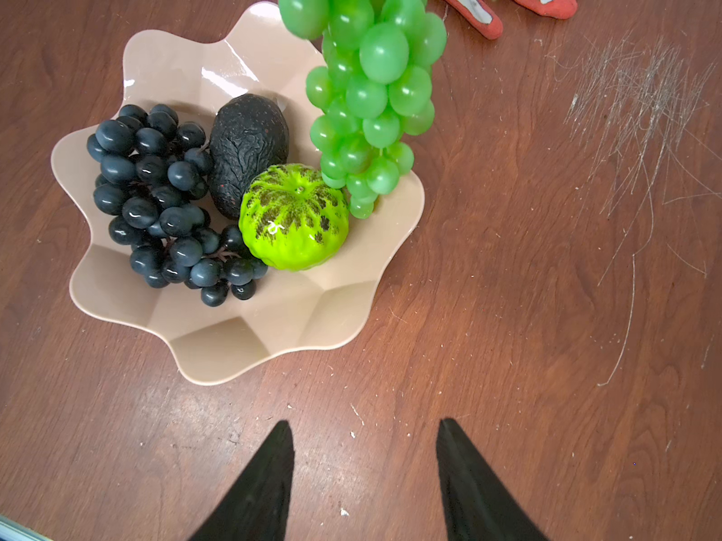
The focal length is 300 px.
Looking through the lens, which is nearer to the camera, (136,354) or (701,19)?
(136,354)

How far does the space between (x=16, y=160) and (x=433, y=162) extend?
38.3cm

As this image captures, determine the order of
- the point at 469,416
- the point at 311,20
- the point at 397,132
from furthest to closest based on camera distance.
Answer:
the point at 469,416, the point at 397,132, the point at 311,20

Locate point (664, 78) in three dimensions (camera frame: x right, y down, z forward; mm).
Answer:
(301, -178, 288)

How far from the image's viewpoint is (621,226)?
271 millimetres

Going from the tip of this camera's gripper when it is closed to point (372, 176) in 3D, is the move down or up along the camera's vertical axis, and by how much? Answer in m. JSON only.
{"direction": "up", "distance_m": 0.097}

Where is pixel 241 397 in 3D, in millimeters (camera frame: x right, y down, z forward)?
(-100, 99, 259)

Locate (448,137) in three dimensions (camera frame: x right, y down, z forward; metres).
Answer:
(0.083, -0.117, 0.282)

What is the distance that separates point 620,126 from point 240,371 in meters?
0.388

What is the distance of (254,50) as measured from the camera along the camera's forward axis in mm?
236

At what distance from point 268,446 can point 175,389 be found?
0.227 meters

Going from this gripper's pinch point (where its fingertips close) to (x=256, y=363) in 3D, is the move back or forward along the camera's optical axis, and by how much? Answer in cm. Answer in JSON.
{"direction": "forward", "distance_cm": 10.8}

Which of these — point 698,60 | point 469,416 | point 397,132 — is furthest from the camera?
point 698,60

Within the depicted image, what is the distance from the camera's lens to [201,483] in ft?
0.835

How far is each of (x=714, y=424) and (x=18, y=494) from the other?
0.581 meters

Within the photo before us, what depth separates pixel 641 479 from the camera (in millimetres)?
247

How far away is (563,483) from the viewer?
247 mm

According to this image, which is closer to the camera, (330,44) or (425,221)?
(330,44)

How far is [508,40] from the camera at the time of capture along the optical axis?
0.293 m

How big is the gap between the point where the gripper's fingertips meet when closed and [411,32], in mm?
137

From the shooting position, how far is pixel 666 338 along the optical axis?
0.850 ft

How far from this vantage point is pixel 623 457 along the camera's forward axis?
249 mm

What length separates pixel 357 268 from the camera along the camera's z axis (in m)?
0.228

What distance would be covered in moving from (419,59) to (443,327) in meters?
0.193

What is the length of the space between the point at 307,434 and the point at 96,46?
1.291 ft

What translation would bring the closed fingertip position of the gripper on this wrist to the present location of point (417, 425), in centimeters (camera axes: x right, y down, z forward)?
(4.3, 7.1, 15.7)
